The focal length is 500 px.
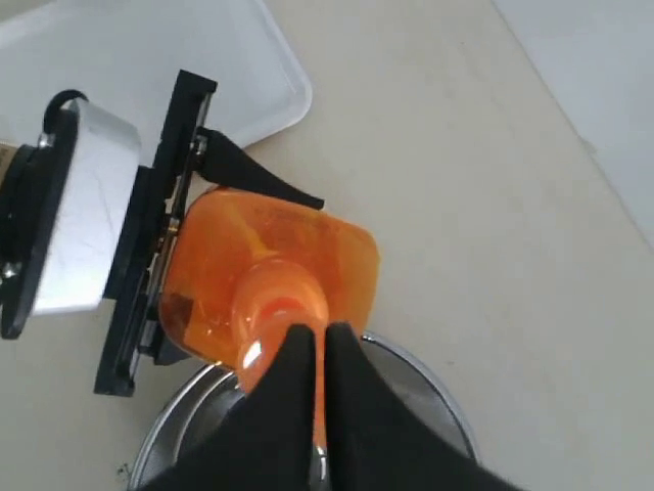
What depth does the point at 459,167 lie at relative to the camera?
1.358 ft

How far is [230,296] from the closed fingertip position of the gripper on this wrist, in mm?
111

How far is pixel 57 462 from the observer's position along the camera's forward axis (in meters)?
0.329

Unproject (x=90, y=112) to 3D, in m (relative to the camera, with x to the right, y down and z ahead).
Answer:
(-0.090, -0.043, 0.193)

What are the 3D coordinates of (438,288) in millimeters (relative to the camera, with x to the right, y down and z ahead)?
(85, 48, 382)

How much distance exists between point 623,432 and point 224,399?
0.290m

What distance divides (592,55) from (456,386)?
0.267m

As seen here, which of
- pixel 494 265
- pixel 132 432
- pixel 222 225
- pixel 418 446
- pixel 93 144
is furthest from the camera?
pixel 494 265

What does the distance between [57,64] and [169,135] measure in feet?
0.654

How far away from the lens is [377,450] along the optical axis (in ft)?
0.222

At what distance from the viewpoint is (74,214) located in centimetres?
19.0

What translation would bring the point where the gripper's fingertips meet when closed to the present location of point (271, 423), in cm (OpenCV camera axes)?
(-0.8, -0.3, -4.5)

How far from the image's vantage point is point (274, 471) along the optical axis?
6.2 cm

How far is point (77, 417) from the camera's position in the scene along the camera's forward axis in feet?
1.102

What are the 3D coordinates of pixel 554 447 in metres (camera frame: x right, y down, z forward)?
(0.162, 0.158, 0.362)

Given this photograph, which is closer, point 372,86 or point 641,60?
point 641,60

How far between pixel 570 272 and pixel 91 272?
1.146ft

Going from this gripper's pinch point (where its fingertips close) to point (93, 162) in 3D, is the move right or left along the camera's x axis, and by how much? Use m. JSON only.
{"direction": "left", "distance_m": 0.087}

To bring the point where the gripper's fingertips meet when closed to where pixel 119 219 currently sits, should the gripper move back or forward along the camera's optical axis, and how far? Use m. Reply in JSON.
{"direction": "forward", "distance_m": 0.081}

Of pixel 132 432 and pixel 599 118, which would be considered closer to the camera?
pixel 132 432

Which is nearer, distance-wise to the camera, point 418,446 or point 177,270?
point 418,446

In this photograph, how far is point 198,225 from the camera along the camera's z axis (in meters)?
0.231

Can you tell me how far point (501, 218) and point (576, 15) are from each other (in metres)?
0.160

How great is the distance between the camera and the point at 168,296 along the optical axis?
236 millimetres

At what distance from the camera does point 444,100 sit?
429 mm

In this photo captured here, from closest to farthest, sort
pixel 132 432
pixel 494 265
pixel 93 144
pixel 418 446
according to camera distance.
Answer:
pixel 418 446, pixel 93 144, pixel 132 432, pixel 494 265

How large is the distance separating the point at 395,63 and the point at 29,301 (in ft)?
1.122
